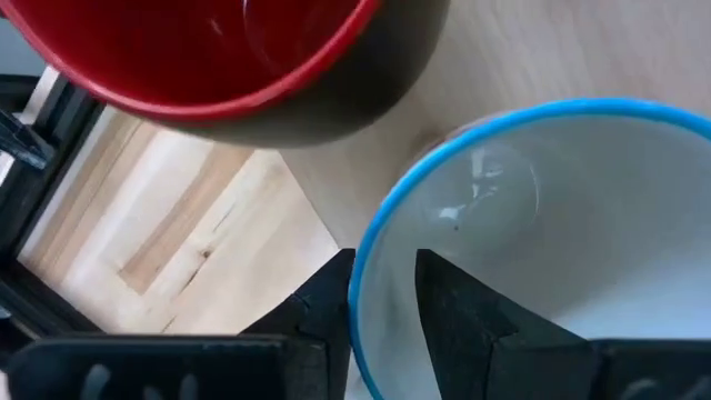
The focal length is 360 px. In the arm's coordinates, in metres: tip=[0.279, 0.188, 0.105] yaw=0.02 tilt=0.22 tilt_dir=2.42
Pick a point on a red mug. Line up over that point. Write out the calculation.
Red mug: pixel (260, 72)
Spot straight below the gripper: (406, 198)
Error right in the picture ≈ -0.067 m
Error up in the picture ≈ 0.068 m
Picture right, in the arm's axes = (cos(yaw), sin(yaw)) = (cos(0.02), sin(0.02)) = (1.000, 0.020)
Picture up, in the arm's axes = (-sin(yaw), cos(yaw)) = (-0.020, 1.000)
Move = error right · picture right + error up · picture up = -0.067 · (1.000, 0.020) + 0.068 · (-0.020, 1.000) = (-0.068, 0.067) m
Goal = tip + move = (0.279, 0.188) + (-0.068, 0.067) = (0.211, 0.255) m
Length of the move = √((-0.068)² + 0.067²) = 0.095 m
Already lined up (within 0.02 m)? 0.095 ≥ 0.02, so no
